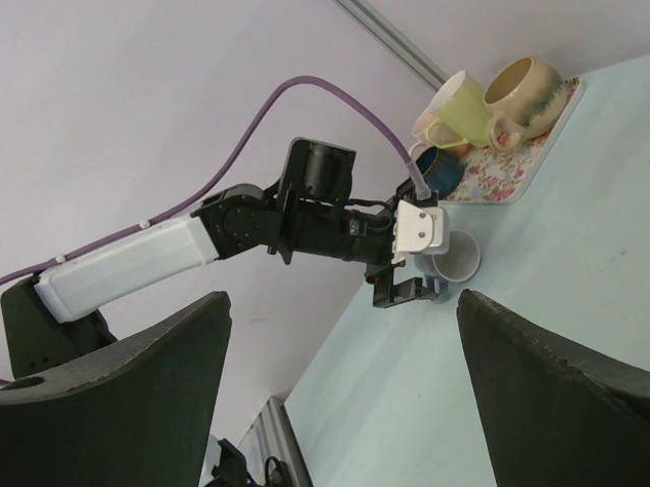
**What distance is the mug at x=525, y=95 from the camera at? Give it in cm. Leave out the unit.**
57.4

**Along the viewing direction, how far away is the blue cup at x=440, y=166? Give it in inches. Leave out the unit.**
28.9

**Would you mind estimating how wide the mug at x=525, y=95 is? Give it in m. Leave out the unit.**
0.098

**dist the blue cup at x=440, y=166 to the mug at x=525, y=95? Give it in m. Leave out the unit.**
0.189

